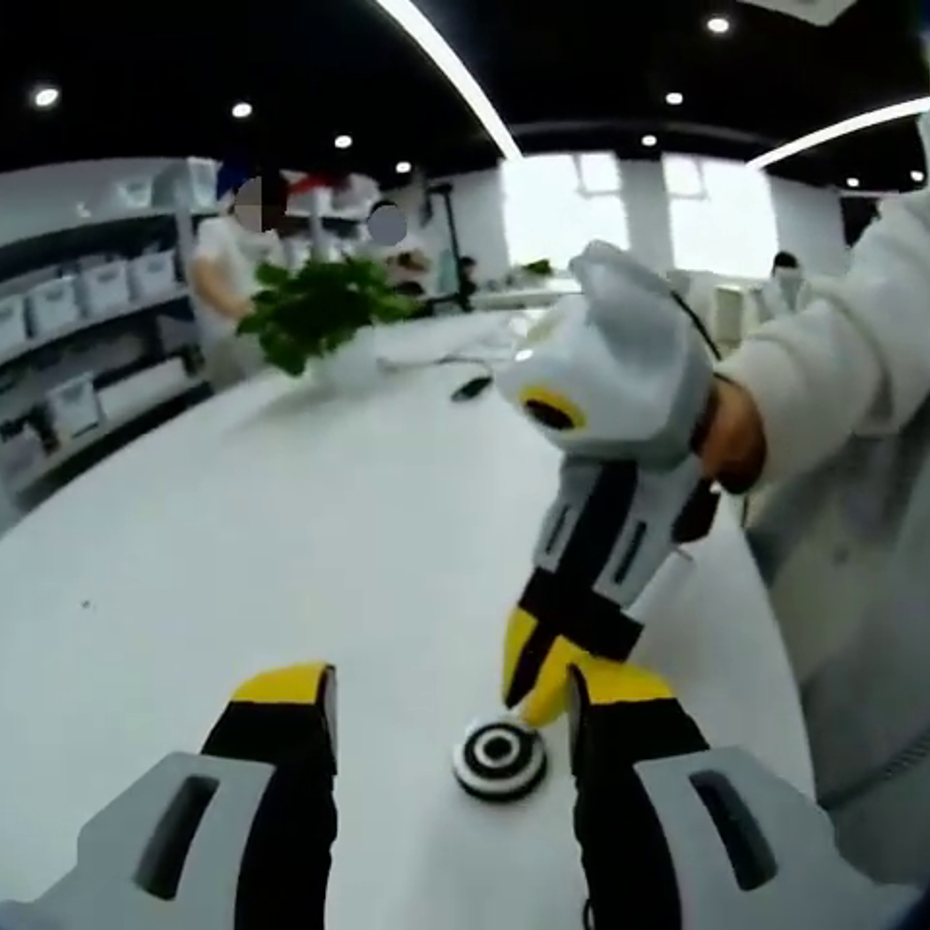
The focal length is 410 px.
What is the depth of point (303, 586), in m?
0.303
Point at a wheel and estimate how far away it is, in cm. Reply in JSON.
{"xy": [500, 756], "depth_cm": 15.0}
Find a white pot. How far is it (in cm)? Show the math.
Position in the image: (349, 369)
Endpoints: (325, 385), (375, 351)
Span in pixels = sqrt((375 - 325)^2 + (385 - 351)^2) = 60 px
Actual span: about 12.1 cm
Distance from the camera = focal length * actual span / span in pixels = 410 * 12.1 / 60 = 82.7 cm
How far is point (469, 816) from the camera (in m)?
0.138
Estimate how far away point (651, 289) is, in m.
0.119
